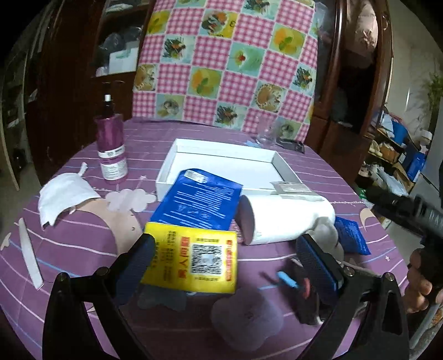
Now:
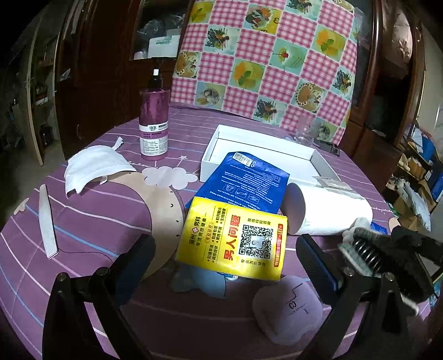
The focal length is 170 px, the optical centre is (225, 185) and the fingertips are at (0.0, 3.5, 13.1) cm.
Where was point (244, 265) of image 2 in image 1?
[198, 282]
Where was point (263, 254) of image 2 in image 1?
[214, 270]
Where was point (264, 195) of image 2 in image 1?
[216, 211]
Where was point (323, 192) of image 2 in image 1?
[276, 200]
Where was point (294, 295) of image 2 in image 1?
[250, 306]
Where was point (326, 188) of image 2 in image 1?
[281, 195]
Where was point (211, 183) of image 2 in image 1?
[165, 205]
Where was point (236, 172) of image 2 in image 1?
[188, 190]
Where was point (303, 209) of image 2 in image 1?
[253, 222]
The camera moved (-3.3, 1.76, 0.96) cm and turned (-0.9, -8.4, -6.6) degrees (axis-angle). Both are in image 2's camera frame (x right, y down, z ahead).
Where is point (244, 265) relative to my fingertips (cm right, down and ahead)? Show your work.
Same point in image 1: (198, 282)
Lens distortion: too large to triangulate
Estimated depth ~ 14.2 cm
Right of the camera ~ 1.7 cm
Down from the camera ~ 7.3 cm
From the fingertips = (right, down, depth) - fingertips = (1.7, 7.3, 14.2) - (0.0, 3.5, 13.1) = (1.7, 3.8, 1.1) cm
Between the fingers? no
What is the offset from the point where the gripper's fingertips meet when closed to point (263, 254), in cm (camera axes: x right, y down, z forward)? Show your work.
Same point in image 1: (214, 270)
Lens distortion: too large to triangulate
Estimated depth ~ 14.8 cm
Right of the camera ~ 3.6 cm
Down from the camera ~ 6.4 cm
From the fingertips = (right, down, depth) - fingertips = (3.6, 6.4, 14.8) - (0.0, 3.5, 13.1) = (3.6, 2.9, 1.7) cm
Between the fingers? no
